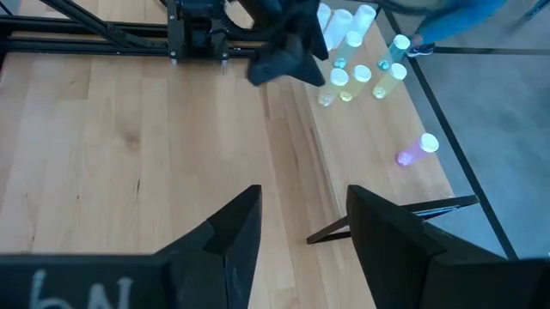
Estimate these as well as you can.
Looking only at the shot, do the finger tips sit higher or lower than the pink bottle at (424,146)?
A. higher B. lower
B.
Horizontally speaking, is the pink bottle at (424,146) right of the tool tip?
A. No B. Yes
B.
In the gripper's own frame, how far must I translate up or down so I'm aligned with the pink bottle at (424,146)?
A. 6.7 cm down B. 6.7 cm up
A.
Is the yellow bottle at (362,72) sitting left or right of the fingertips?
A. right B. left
A.
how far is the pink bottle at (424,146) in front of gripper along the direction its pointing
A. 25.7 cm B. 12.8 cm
A.
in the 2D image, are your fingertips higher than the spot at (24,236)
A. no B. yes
B.
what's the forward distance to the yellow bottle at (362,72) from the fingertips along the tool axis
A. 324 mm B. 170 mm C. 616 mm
A.
